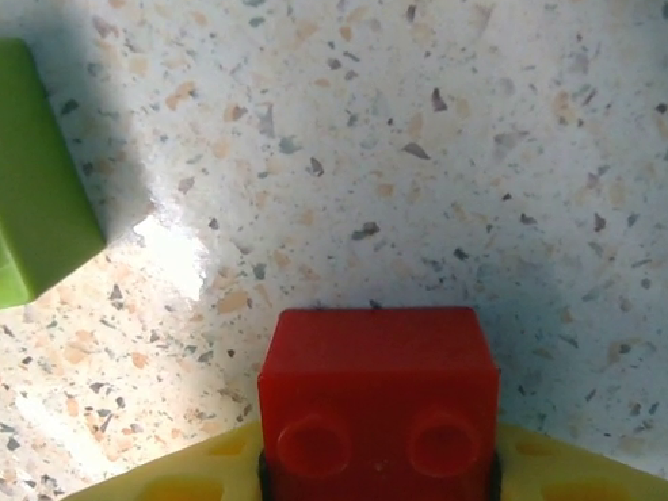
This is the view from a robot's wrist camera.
Operator: Where along the depth axis is the small red brick near (380, 397), counting from the camera in meters?
Robot: 0.069 m
Operator: Would point (38, 73) be more than 0.1 m from the camera in this shot?
Robot: no
Operator: From where this photo was taken, how far away is point (172, 351) in meters?
Robot: 0.090 m
Operator: What distance separates point (418, 67) from the camera in meters?
Robot: 0.072 m
Operator: If I'm looking through this camera, how far away is point (285, 320) in meters?
Robot: 0.083 m
